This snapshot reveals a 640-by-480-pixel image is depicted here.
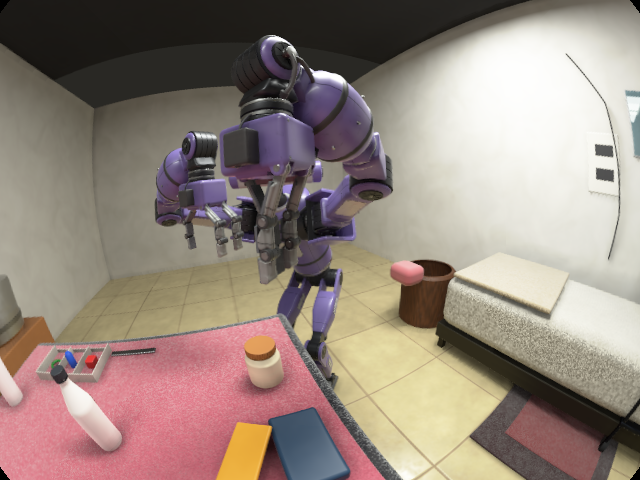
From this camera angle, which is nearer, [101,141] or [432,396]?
[432,396]

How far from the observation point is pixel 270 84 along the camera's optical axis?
21.4 centimetres

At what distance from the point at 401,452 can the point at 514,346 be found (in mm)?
828

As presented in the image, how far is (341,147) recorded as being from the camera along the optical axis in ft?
1.04

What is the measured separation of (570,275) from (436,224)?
5.382 feet

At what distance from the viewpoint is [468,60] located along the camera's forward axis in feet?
5.18

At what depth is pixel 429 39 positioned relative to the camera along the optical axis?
1882mm

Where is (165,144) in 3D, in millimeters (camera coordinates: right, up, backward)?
(-2456, 1518, -2990)

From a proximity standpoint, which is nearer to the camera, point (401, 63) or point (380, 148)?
point (380, 148)

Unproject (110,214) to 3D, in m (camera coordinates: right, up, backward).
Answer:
(-3.436, 0.418, -2.789)

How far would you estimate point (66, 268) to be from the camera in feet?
5.65

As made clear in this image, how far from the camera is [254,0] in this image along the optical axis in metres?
1.28

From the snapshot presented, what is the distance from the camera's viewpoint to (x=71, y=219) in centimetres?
192.5

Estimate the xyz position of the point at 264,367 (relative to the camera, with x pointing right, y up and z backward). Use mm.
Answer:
(-109, -250, -409)

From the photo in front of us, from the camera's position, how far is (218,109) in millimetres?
3215

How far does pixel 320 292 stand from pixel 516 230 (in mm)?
1861

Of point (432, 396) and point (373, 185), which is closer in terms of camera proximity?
point (373, 185)

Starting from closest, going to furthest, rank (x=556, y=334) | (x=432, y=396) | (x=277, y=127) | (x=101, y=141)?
(x=277, y=127), (x=556, y=334), (x=432, y=396), (x=101, y=141)

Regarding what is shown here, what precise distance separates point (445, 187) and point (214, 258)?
357.3cm

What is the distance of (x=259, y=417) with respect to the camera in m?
0.35

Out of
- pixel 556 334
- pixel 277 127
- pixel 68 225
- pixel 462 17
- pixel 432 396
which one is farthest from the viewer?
pixel 68 225

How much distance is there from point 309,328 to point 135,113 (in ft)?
13.47

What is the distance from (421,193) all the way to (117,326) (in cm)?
382.0
